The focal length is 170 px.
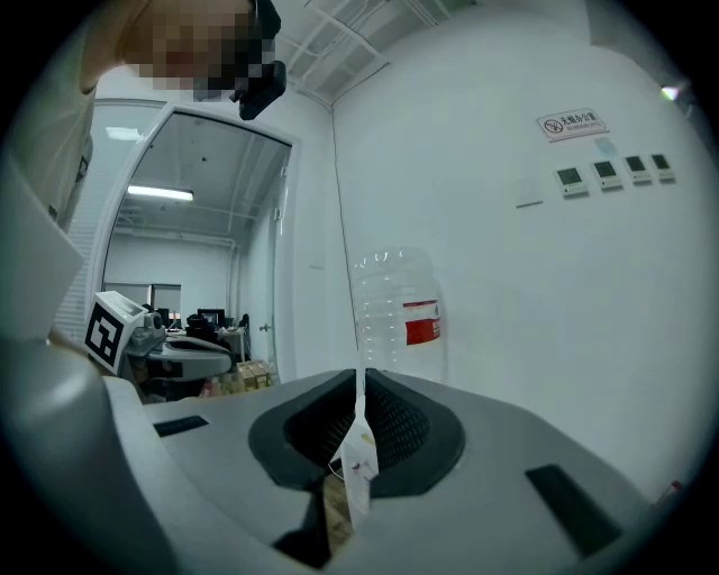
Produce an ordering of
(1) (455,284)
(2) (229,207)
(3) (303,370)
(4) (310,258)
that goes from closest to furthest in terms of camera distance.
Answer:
1. (1) (455,284)
2. (3) (303,370)
3. (4) (310,258)
4. (2) (229,207)

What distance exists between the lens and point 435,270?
1.849 feet

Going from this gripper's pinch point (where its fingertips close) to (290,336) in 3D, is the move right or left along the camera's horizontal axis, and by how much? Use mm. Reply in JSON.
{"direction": "left", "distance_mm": 373}

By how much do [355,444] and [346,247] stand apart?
0.853m

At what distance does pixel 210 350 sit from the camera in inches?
6.71

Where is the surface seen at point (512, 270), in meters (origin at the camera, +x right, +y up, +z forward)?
(0.433, 0.051, 0.387)

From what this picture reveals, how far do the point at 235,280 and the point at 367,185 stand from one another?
4.321 meters

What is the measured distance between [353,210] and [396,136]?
457 mm

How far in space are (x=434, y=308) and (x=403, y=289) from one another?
10.1cm

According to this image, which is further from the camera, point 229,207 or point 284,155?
point 229,207

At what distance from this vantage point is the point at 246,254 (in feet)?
12.479

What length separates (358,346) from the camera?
2.628ft

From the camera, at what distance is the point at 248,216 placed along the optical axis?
3.195 m

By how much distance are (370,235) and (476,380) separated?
0.723 meters

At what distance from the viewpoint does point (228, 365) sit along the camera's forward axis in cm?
17.1

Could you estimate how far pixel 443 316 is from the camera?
0.538m

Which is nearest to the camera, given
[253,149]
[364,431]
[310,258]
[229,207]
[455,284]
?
[364,431]

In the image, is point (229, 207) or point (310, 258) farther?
point (229, 207)

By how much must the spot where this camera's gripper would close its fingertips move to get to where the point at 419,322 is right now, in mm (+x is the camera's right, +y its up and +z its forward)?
(147, -30, 282)

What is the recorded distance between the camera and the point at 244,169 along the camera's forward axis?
2242mm

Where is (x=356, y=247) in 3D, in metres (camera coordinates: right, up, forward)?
(-0.020, 0.206, 0.850)

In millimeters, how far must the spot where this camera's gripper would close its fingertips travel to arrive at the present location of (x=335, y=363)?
927

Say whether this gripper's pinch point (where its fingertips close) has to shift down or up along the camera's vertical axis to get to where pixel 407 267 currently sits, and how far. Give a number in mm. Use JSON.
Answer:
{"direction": "up", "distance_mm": 104}

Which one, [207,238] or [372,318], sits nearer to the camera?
[372,318]

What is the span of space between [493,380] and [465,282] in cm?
31.9

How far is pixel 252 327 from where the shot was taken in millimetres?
3051

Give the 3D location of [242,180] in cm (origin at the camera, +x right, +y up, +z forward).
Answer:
(-218.8, 199.5, 244.9)
